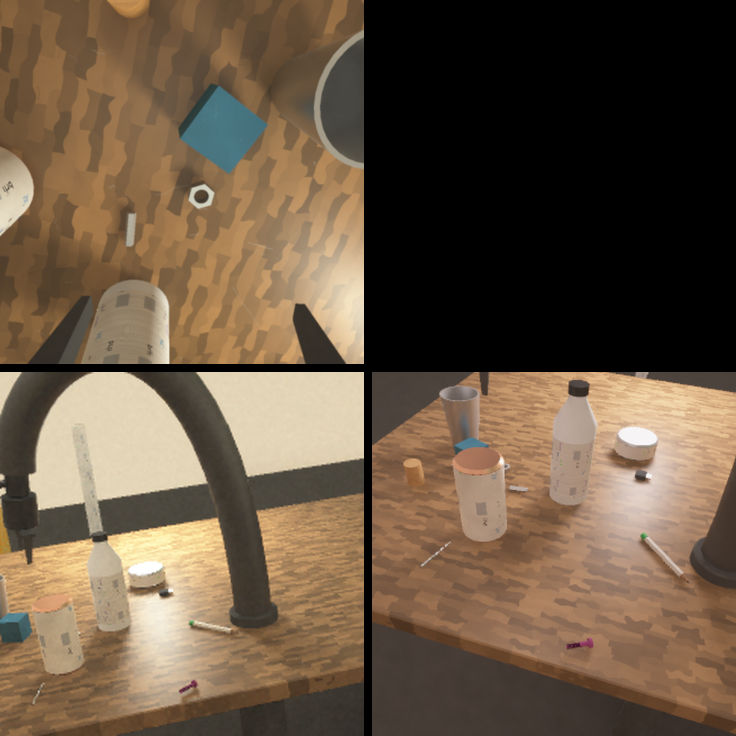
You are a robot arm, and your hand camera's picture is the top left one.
**Question:** Looking at this photo, what's the depth of the spot at pixel (251, 79)?
**Answer:** It's roughly 25.5 cm from the lens.

**Question:** Would the nut at (203, 201) be more than 60 cm from the camera in this shot? Write 1 for yes and 0 for no.
**Answer:** 0

**Question:** I want to know how far the block at (221, 128) is from the camera.
**Answer:** The camera is 22.3 cm from the block at (221, 128).

**Question:** How far away does the spot at pixel (227, 81) sit from the point where this was shot?
**Answer:** Around 25.5 cm.

**Question:** Check which of the spot at pixel (224, 140) and the spot at pixel (97, 293) is farther from the camera.
**Answer:** That would be the spot at pixel (97, 293).

